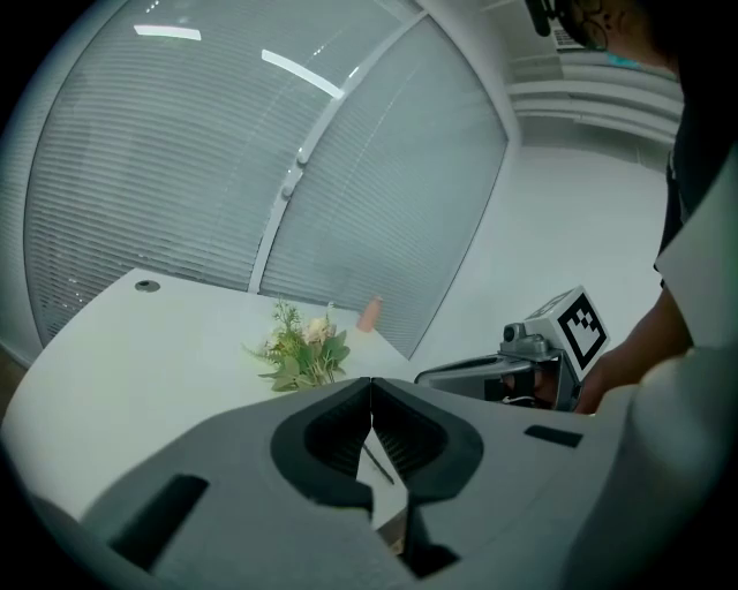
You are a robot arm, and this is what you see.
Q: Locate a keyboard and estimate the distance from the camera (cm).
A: I don't see a keyboard.
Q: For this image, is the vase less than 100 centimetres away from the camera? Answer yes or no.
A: Yes.
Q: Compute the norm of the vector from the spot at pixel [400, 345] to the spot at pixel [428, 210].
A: 79.8 centimetres.
